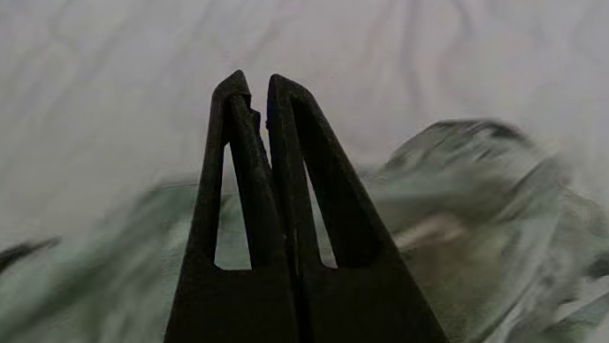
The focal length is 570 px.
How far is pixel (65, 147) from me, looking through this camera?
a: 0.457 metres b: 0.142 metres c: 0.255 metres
a
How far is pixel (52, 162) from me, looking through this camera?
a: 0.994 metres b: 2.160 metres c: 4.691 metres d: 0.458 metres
d
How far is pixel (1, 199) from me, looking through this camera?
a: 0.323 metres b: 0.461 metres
b
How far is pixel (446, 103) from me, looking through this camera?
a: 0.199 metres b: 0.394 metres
b
